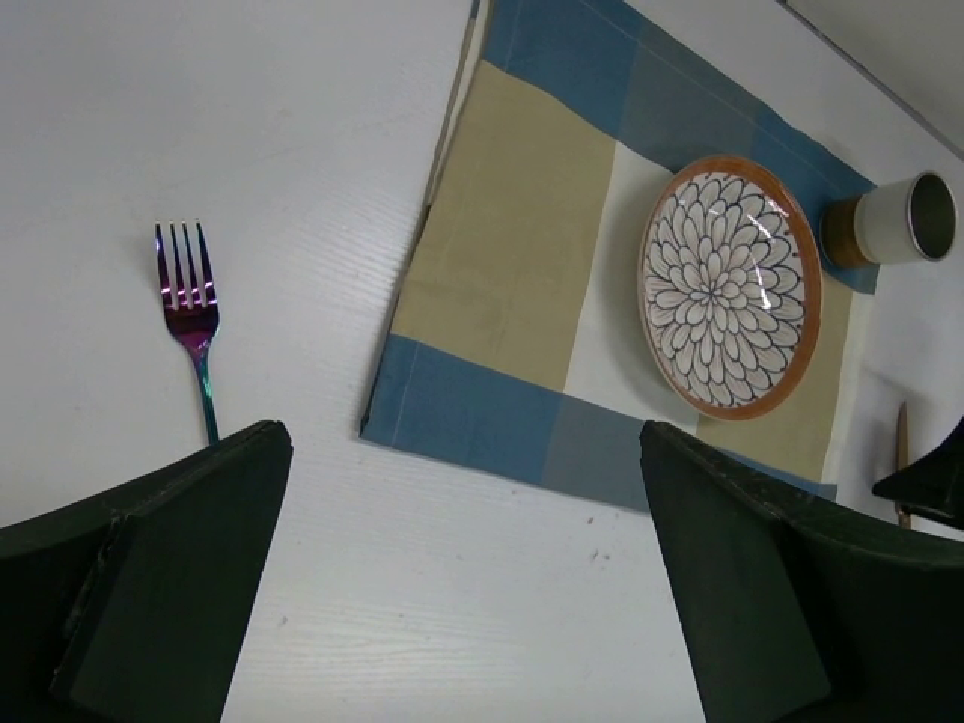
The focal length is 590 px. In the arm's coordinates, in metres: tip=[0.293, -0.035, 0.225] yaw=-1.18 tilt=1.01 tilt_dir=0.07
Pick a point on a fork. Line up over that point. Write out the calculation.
Fork: pixel (192, 320)
Going straight down, the gripper lands at: (308, 413)
Gap right in the picture ≈ -0.062 m
Gap up in the picture ≈ 0.049 m
Picture right, in the arm's axes = (cos(yaw), sin(yaw)) = (cos(-1.18), sin(-1.18)) = (0.381, -0.925)
Picture up, in the arm's axes = (-sin(yaw), cos(yaw)) = (0.925, 0.381)
Move = gap right * picture right + gap up * picture up = -0.062 * (0.381, -0.925) + 0.049 * (0.925, 0.381) = (0.022, 0.076) m
Target = tip + move = (0.293, -0.035) + (0.022, 0.076) = (0.315, 0.041) m
Distance to move = sqrt(0.022^2 + 0.076^2) = 0.079 m
Already lined up (within 0.02 m)? 0.079 >= 0.02, so no
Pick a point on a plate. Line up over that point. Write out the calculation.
Plate: pixel (728, 271)
Going straight down, the gripper lands at: (308, 413)
Gap right in the picture ≈ 0.335 m
Gap up in the picture ≈ 0.111 m
Picture right, in the arm's axes = (cos(yaw), sin(yaw)) = (cos(-1.18), sin(-1.18)) = (0.381, -0.925)
Picture up, in the arm's axes = (-sin(yaw), cos(yaw)) = (0.925, 0.381)
Move = gap right * picture right + gap up * picture up = 0.335 * (0.381, -0.925) + 0.111 * (0.925, 0.381) = (0.230, -0.268) m
Target = tip + move = (0.293, -0.035) + (0.230, -0.268) = (0.523, -0.303) m
Distance to move = sqrt(0.230^2 + (-0.268)^2) = 0.353 m
Already lined up (within 0.02 m)? 0.353 >= 0.02, so no
